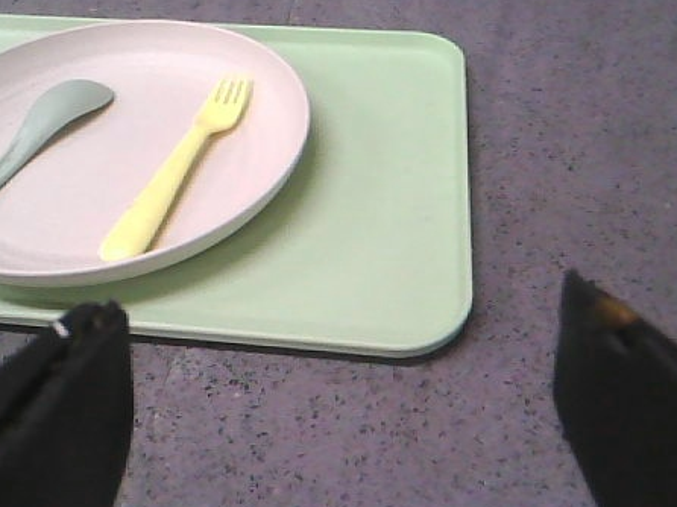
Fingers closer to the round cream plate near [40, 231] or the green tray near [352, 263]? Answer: The green tray.
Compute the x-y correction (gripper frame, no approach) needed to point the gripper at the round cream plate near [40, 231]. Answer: Left: 149 mm and down: 105 mm.
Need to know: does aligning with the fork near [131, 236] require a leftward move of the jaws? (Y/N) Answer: Y.
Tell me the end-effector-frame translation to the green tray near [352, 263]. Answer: Right: 10 mm, down: 109 mm and forward: 221 mm.
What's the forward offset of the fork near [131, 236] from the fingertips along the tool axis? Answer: 229 mm.
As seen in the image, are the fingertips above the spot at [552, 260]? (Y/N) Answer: N.
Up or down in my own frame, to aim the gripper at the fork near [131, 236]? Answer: Down.
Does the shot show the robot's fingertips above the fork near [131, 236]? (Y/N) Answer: N.
